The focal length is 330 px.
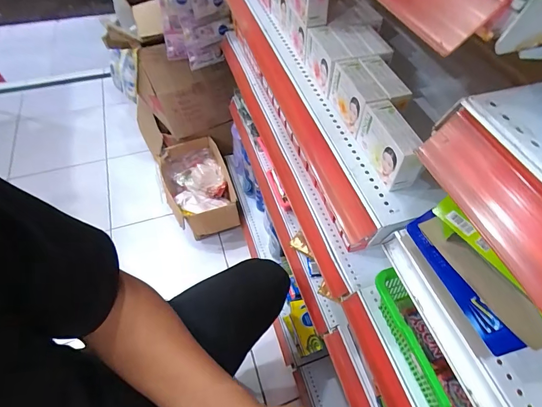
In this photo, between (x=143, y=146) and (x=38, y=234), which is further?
(x=143, y=146)

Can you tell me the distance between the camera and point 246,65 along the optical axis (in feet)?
2.918

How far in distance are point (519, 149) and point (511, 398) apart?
0.219 metres

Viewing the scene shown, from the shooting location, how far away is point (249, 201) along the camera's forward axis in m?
1.305

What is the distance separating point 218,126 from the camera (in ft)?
4.546

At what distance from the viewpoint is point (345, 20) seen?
52.2cm

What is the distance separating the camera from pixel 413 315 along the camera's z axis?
1.421ft

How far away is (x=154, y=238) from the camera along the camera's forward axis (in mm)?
1348

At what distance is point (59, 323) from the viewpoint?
39.7 centimetres

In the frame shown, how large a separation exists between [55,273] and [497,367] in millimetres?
455

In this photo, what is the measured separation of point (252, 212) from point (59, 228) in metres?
0.928

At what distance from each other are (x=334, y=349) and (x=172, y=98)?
1.032 metres

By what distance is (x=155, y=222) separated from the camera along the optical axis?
1.353m

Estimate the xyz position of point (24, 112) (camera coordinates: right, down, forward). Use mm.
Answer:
(-1194, -446, 1678)

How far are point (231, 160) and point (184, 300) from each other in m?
0.851

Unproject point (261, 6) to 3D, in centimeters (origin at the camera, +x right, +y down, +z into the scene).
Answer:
(-1.7, -40.9, 68.2)

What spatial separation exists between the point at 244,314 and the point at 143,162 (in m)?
1.114

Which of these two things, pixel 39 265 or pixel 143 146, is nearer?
pixel 39 265

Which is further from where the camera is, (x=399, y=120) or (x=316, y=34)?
(x=316, y=34)

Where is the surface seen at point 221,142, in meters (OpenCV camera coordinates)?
(-0.211, -0.264, 1.442)

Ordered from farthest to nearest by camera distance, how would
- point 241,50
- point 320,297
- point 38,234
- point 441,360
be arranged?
point 241,50 > point 320,297 > point 441,360 > point 38,234

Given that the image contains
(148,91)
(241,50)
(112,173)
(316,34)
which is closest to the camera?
(316,34)

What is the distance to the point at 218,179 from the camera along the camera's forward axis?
1361 millimetres
